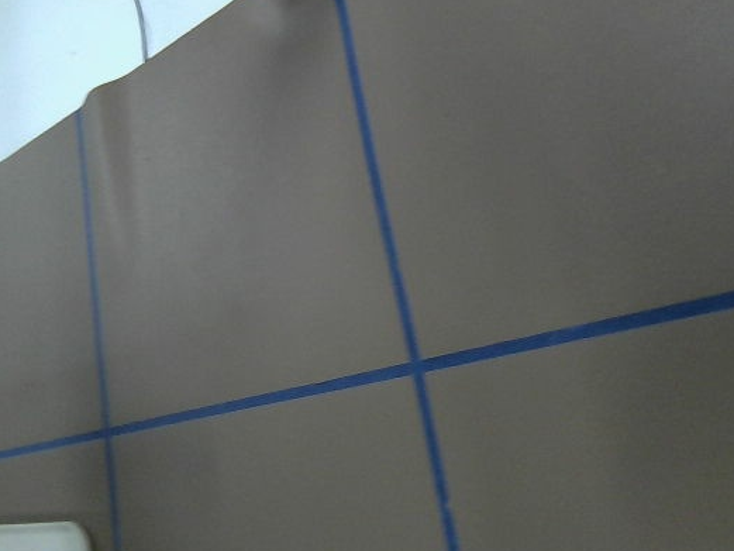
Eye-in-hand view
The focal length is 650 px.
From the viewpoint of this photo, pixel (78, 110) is 31.4 inches away.
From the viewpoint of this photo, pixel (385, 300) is 20.7 inches away.
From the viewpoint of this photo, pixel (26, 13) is 43.5 inches away.
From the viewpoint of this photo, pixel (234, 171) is 25.0 inches away.
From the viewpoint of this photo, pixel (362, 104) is 21.9 inches away.
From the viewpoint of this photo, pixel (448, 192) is 19.8 inches away.
